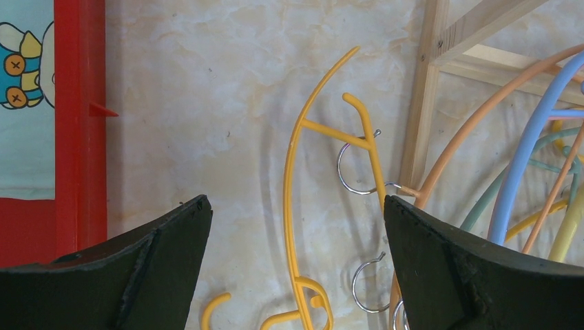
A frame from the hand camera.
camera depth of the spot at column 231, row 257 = 26.5 cm
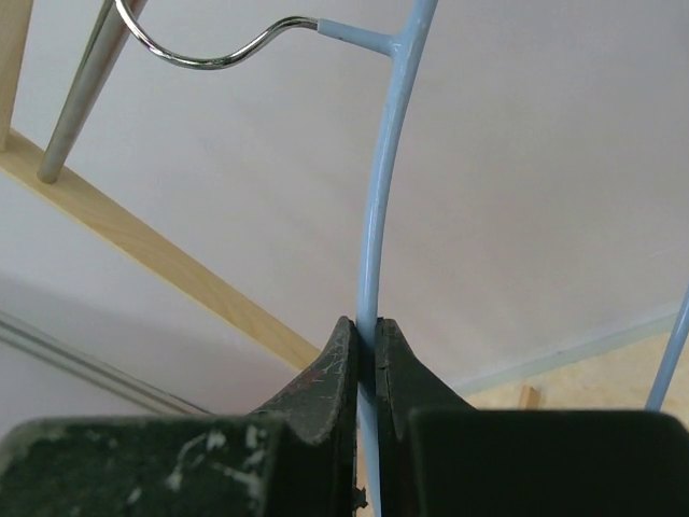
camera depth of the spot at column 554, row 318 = 58.0 cm
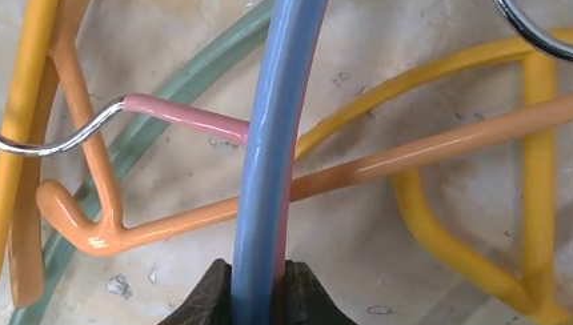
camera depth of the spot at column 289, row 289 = 11.9 cm
